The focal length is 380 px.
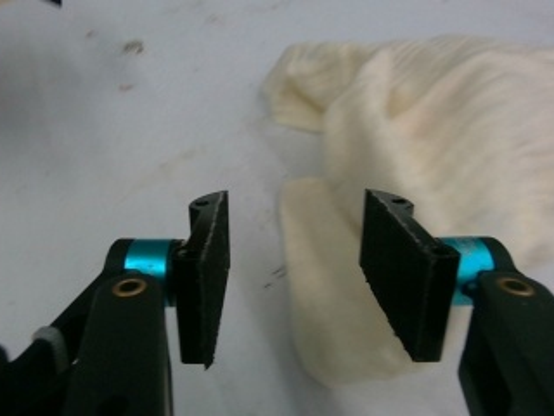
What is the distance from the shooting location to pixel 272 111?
24.6 cm

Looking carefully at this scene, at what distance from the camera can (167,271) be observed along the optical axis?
0.249ft

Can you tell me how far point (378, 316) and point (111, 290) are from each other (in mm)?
125

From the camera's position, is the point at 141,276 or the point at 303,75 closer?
the point at 141,276

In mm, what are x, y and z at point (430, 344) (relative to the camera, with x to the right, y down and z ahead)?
(30, 27, 76)

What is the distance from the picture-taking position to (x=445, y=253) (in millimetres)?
77

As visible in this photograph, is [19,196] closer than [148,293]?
No

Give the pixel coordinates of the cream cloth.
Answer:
[452, 148]

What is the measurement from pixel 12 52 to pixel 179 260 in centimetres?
35.0

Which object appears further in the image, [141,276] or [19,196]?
[19,196]

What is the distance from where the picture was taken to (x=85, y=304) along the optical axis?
0.070 metres

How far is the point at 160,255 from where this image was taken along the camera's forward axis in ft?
0.254

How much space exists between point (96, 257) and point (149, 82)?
0.483ft

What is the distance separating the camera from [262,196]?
0.670 ft

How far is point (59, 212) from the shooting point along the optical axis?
20.5cm

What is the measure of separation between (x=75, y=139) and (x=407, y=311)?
0.773 ft

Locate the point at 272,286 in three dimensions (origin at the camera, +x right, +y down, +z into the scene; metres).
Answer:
(-0.002, 0.036, 0.172)

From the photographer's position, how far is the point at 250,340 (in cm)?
15.8
